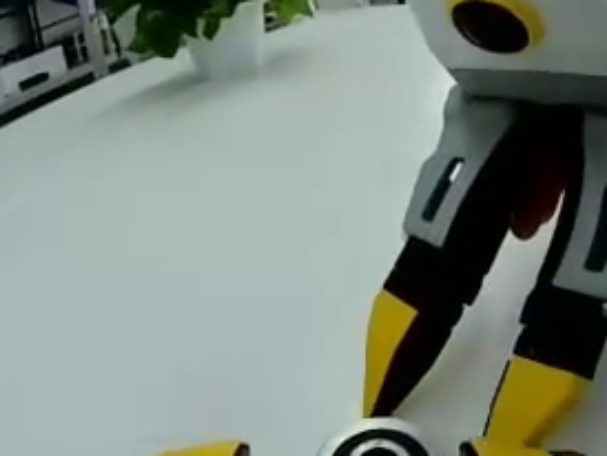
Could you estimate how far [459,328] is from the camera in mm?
196

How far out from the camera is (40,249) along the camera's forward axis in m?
0.34

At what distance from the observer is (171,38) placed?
72.8cm

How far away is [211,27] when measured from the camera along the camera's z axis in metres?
0.71

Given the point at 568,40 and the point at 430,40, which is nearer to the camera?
the point at 568,40

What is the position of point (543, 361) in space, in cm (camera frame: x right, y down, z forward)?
(6.7, 3.8, 11.6)

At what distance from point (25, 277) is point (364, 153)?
0.942 feet

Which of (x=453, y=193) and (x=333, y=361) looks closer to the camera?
(x=453, y=193)

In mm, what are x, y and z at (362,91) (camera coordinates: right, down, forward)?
(70, -169, 561)

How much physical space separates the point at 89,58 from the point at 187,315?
248.6cm

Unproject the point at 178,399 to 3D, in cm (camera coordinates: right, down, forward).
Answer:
(-5.6, 7.3, 18.9)

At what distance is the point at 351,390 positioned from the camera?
0.18 metres

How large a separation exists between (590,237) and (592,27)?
0.194 ft

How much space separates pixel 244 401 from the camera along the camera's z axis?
0.599 ft

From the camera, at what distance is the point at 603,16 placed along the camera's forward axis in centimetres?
9.0

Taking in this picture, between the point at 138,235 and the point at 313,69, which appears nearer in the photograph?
the point at 138,235

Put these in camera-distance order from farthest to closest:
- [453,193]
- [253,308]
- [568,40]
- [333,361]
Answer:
[253,308] > [333,361] > [453,193] > [568,40]

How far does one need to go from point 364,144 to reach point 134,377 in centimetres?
28.0

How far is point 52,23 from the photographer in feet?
7.85

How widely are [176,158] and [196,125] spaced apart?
0.342 feet

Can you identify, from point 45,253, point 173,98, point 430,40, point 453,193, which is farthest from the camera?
point 173,98

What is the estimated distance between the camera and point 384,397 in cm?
15.7

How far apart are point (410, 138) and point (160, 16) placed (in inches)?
20.91
